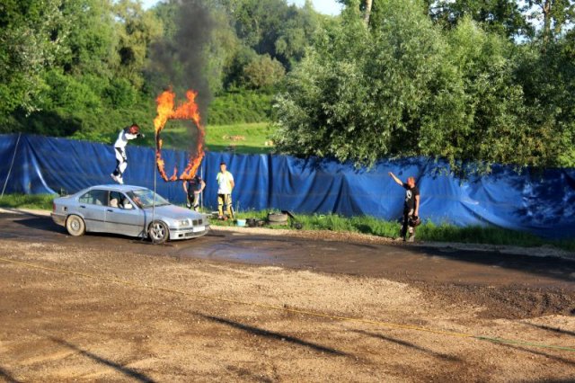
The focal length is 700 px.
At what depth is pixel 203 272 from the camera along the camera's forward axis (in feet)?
45.4

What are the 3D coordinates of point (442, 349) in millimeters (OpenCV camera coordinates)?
(2005, 2040, 9039)

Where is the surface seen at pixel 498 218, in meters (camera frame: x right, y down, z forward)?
(5.90, 0.77, 19.56)

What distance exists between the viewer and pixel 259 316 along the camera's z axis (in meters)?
10.6

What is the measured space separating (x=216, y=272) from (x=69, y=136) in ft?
136

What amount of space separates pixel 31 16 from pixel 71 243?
15.9 m

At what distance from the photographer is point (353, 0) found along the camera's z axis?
88.3 feet

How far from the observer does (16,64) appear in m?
30.1

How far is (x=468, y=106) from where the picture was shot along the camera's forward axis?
67.2ft

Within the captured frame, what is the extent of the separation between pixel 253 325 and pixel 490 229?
11.0 meters

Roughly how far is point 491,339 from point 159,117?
11691 mm

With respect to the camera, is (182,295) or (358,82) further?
(358,82)

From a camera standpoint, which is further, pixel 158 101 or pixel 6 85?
pixel 6 85

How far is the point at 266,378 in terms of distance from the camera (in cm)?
784

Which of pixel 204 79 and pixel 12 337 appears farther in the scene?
pixel 204 79

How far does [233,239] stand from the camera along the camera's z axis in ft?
60.9

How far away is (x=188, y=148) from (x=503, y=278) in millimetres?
13773

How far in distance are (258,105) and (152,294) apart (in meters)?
50.4

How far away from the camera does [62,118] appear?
177ft

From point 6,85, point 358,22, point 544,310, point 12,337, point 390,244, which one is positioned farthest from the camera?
point 6,85

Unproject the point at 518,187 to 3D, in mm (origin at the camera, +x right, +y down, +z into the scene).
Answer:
(6437, -112, 19438)

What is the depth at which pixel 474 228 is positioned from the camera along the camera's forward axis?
63.3 ft

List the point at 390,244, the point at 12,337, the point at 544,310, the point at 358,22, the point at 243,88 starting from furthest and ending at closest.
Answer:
1. the point at 243,88
2. the point at 358,22
3. the point at 390,244
4. the point at 544,310
5. the point at 12,337
